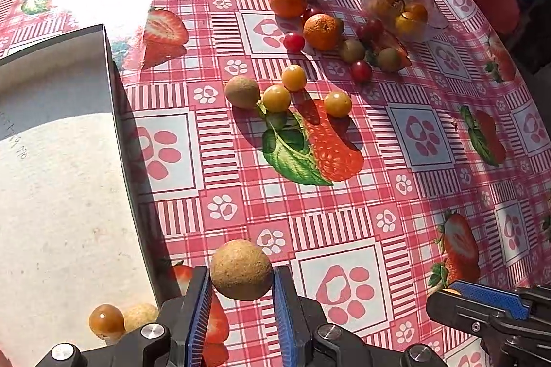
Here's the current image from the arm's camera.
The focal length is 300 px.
1. What's the straight distance from the white shallow box near column 21, row 215 over to the red cherry tomato near column 294, row 42, in centimeters? Round it.
Between the white shallow box near column 21, row 215 and the red cherry tomato near column 294, row 42, the distance is 27 centimeters.
2. How far off is the tan round fruit near column 240, row 268 from whoever took this picture, in centimeters? Round it.
The z-distance from the camera to the tan round fruit near column 240, row 268 is 11 centimeters.
3. Find the distance between the red cherry tomato near column 294, row 42 and the camera. Answer in centimeters. Round it.
The picture puts the red cherry tomato near column 294, row 42 at a depth of 25 centimeters.
